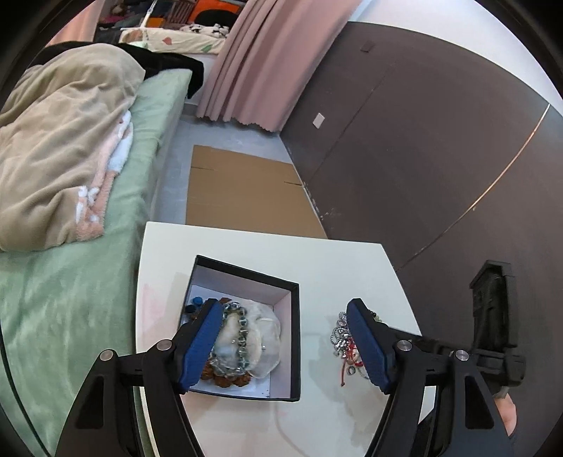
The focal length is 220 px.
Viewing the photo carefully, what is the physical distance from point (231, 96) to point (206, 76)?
240 mm

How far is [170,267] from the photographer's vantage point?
0.724 feet

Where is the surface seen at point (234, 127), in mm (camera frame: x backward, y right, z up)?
(-1460, -372, 901)

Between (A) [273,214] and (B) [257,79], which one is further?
(B) [257,79]

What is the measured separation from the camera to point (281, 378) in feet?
0.577

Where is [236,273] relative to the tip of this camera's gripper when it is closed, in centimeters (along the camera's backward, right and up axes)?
(-7.0, -4.4, 0.7)

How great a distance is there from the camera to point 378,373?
66mm

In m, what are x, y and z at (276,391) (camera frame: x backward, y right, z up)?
(-0.175, -0.007, -0.142)

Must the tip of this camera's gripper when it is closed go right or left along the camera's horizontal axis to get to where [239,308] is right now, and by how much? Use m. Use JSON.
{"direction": "left", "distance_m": 0.042}

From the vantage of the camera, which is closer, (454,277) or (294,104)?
(454,277)

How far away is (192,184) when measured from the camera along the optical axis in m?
0.934

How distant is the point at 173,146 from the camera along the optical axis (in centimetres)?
104.0

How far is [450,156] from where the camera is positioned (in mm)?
543

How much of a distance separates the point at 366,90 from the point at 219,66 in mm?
901

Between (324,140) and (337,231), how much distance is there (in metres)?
0.567

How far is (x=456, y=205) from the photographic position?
540 millimetres

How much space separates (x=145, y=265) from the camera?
206 millimetres

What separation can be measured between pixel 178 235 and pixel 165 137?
1.351 feet

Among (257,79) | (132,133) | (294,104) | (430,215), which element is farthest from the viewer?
(294,104)

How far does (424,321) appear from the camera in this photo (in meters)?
0.613

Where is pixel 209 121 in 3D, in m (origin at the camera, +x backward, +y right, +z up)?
(-1.371, -0.554, 0.927)

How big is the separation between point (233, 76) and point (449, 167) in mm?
1331

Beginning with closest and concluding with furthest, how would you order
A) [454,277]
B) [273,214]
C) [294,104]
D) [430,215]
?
[454,277] < [430,215] < [273,214] < [294,104]

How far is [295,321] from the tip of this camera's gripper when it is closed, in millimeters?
76

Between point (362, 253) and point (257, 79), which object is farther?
point (257, 79)

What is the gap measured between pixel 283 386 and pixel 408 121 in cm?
96.9

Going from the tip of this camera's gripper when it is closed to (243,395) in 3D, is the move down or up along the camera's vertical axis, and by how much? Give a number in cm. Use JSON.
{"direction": "down", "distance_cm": 11.2}
